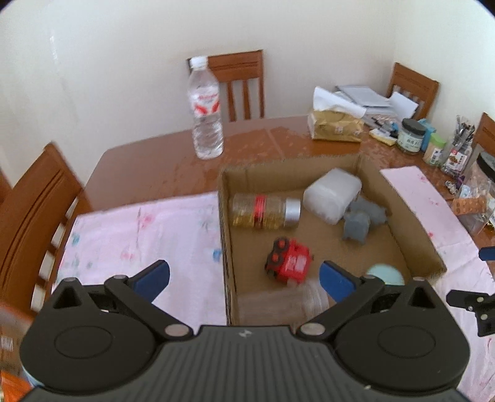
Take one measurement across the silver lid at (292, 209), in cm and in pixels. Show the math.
True size ≈ 3.7 cm
Edges: (291, 226), (293, 198)
Size in the image = √((293 - 291)² + (226 - 198)²) = 28 px
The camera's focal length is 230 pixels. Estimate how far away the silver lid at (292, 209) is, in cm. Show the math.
Distance = focal length × true size / size in the image = 230 × 3.7 / 28 = 30.4 cm
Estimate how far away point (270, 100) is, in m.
1.225
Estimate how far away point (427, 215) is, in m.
0.338
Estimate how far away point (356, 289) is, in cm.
8.1
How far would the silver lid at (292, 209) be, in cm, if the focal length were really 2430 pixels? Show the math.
Distance = focal length × true size / size in the image = 2430 × 3.7 / 28 = 321.1 cm
